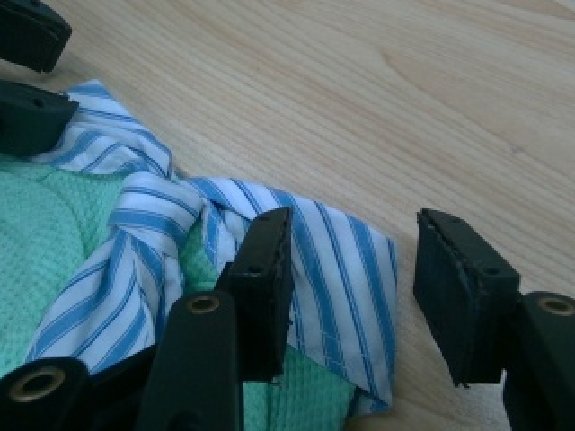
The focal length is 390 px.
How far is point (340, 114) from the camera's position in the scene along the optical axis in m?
0.134

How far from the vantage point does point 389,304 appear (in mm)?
94

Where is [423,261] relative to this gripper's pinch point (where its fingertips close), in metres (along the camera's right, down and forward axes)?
(0.013, 0.004, -0.023)

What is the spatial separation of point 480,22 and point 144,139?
0.413 feet

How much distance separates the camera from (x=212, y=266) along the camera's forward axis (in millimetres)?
101

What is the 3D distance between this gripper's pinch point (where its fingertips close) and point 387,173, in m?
0.028

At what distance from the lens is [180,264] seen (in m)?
0.101

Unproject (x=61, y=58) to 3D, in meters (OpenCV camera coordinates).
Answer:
(-0.088, -0.062, 0.161)

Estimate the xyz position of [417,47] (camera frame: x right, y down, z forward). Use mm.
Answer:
(48, -62, 140)

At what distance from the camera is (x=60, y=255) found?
0.120 m

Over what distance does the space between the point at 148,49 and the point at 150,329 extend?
11.5 cm

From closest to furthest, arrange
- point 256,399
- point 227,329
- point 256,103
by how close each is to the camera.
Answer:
1. point 227,329
2. point 256,399
3. point 256,103

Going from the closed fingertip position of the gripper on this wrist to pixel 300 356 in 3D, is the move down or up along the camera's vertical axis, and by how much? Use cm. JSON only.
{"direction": "down", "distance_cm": 2.6}

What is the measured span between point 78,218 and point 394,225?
0.313 feet

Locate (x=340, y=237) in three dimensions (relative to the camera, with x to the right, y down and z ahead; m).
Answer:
(0.013, 0.006, 0.095)

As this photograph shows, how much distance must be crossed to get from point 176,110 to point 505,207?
116mm

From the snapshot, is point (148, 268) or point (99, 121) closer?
point (148, 268)

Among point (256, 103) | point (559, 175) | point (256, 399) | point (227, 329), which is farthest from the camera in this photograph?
point (256, 103)

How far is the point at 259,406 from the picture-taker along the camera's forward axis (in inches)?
3.55

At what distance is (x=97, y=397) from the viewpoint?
0.062m

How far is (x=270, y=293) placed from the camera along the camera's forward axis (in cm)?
7.1

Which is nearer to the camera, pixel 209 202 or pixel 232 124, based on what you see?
pixel 209 202

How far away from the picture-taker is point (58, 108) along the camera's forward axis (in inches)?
4.86

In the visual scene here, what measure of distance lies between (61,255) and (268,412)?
7.6 centimetres

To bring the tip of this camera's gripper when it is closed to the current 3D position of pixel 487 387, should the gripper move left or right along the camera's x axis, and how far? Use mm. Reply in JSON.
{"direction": "right", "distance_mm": 35}

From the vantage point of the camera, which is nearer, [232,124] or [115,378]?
[115,378]

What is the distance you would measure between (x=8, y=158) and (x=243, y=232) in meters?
0.089
